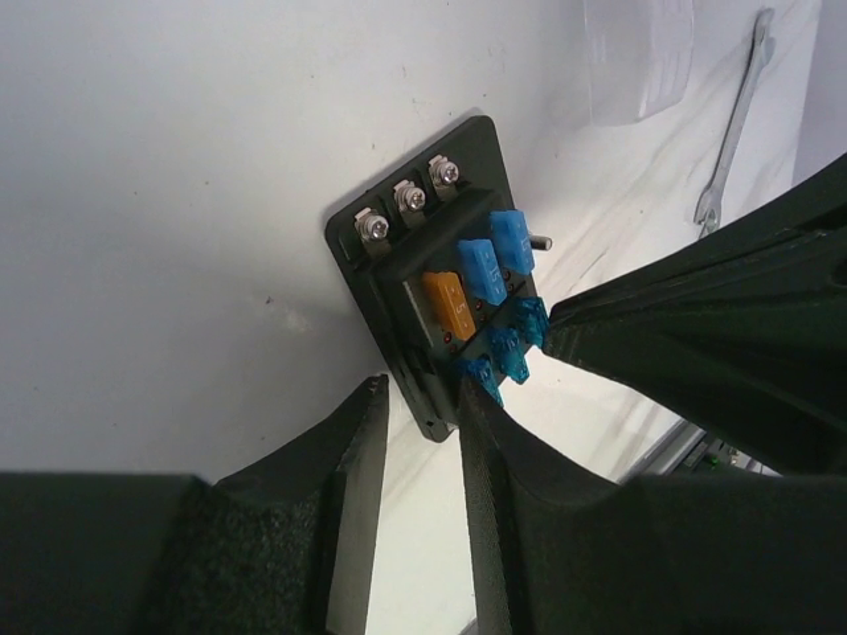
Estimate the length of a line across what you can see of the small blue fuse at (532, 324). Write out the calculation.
Real span: about 1.4 cm
Opposite edges: (532, 298), (532, 343)
Span in pixels = 343 - 298 = 45 px
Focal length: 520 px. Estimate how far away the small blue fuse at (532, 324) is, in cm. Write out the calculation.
Distance from the camera = focal length * real span / span in pixels = 520 * 1.4 / 45 = 16.2 cm
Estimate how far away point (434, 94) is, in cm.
15.1
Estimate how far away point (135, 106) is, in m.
0.097
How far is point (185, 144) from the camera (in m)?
0.105
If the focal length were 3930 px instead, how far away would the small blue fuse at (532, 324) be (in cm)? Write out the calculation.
Distance from the camera = focal length * real span / span in pixels = 3930 * 1.4 / 45 = 122.3 cm
